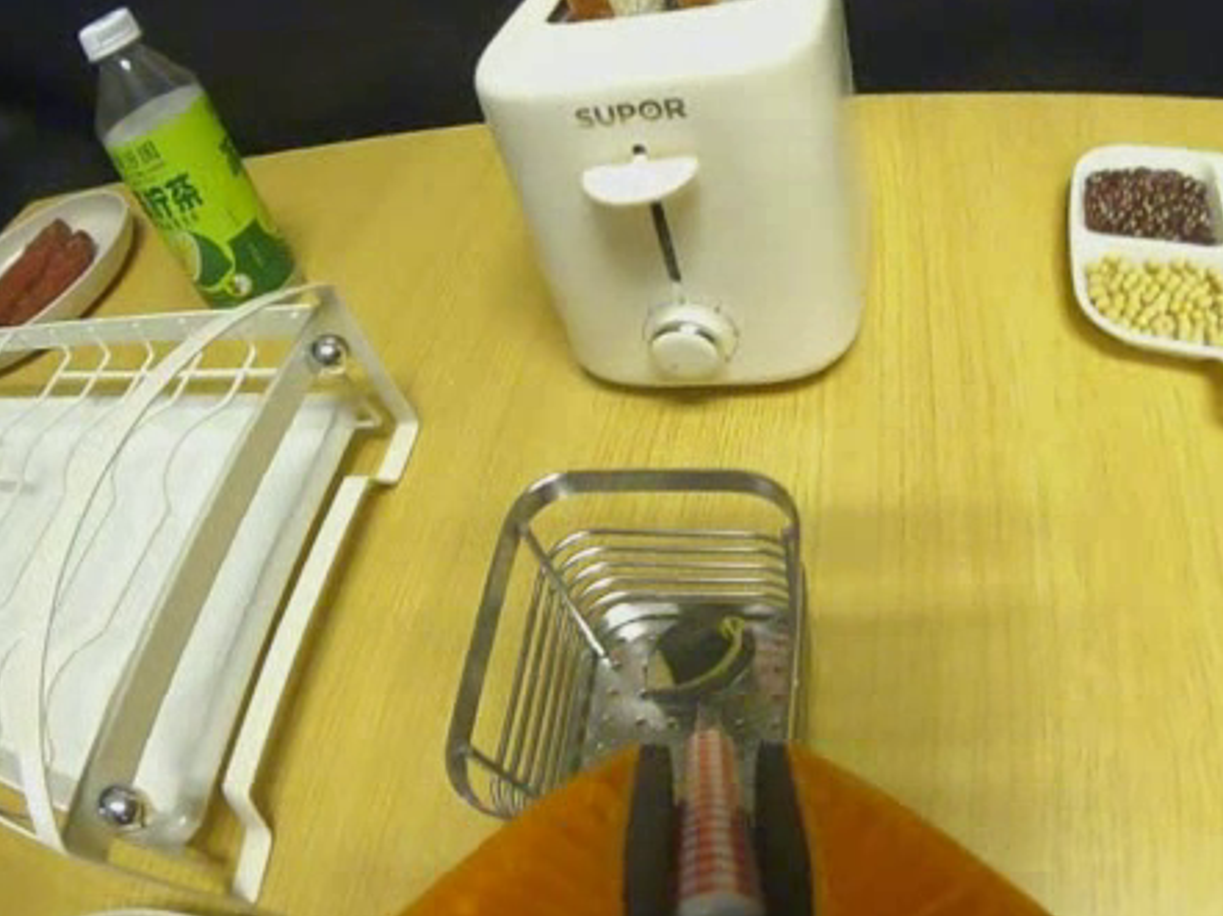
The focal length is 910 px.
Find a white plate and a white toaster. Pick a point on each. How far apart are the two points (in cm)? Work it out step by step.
White plate: at (92, 206), depth: about 58.7 cm
White toaster: at (668, 117), depth: about 26.9 cm
Offset in the image plane: about 49.8 cm
Depth offset = 58.7 - 26.9 = 31.8 cm
Distance = sqrt(offset in the image plane^2 + depth offset^2) = sqrt(49.8^2 + 31.8^2) = 59.1 cm
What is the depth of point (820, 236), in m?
0.318
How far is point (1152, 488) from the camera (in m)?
0.307
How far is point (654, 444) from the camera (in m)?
0.359
